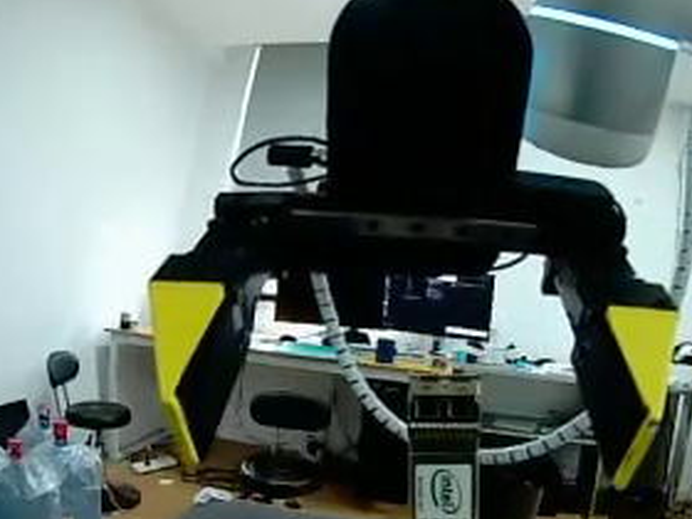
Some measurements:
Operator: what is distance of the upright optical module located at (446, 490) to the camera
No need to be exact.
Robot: Roughly 0.1 metres from the viewpoint.
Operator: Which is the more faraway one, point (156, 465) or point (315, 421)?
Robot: Point (156, 465) is farther.
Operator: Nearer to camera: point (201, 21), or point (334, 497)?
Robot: Point (334, 497) is the nearer one.
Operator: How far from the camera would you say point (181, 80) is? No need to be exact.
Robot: 3.1 metres or so.
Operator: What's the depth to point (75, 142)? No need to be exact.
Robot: 2.3 metres, roughly.
